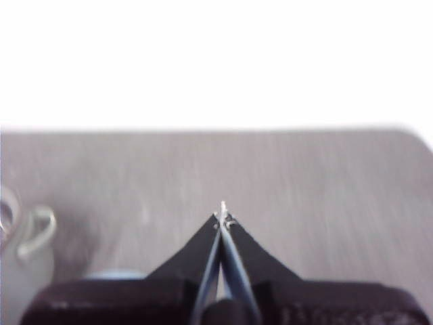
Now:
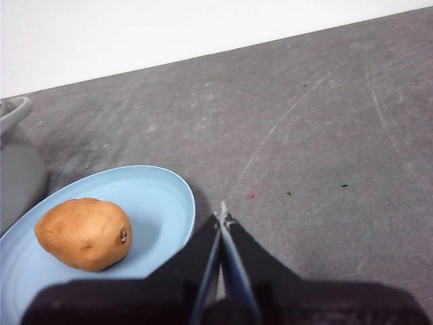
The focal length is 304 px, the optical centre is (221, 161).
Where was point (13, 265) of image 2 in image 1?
out of view
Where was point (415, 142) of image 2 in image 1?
hidden
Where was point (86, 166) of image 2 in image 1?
[86, 254]
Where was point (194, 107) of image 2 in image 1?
[184, 199]
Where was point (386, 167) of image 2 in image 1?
hidden
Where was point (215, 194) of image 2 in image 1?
hidden
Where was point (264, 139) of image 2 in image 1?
hidden
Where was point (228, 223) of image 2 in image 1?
on the gripper
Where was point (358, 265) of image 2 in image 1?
out of view
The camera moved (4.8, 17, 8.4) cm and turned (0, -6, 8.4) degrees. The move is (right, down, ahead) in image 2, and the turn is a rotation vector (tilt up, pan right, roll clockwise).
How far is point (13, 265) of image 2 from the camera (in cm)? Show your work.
Match in image 1: out of view, so can't triangulate
Depth by eye: about 29.1 cm
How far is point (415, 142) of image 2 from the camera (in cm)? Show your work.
Match in image 1: hidden, so can't triangulate
Depth by eye: about 32.1 cm
